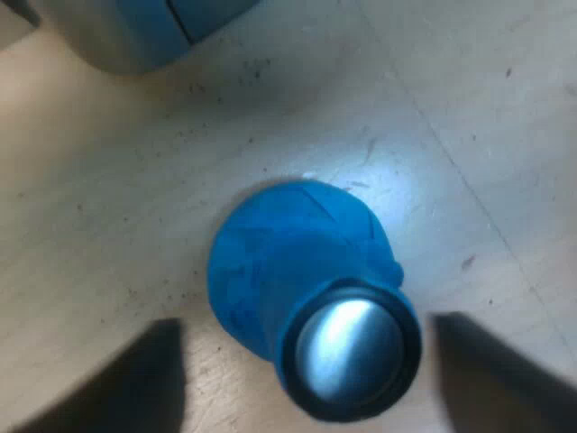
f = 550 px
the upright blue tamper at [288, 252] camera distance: 0.121 m
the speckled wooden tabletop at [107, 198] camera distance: 0.144 m
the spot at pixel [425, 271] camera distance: 0.158 m
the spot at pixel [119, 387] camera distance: 0.087 m
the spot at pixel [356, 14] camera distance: 0.147 m
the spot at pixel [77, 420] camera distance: 0.078 m
